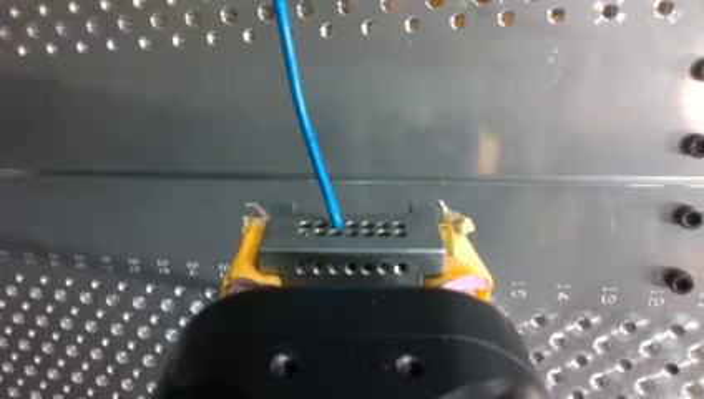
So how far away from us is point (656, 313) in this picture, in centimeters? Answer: 22.8 cm
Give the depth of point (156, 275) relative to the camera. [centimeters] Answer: 30.2 cm
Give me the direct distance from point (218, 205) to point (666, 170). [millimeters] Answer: 218 mm
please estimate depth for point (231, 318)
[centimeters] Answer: 8.3 cm
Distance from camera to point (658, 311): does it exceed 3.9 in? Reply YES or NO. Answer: YES
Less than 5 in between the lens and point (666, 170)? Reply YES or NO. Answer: NO
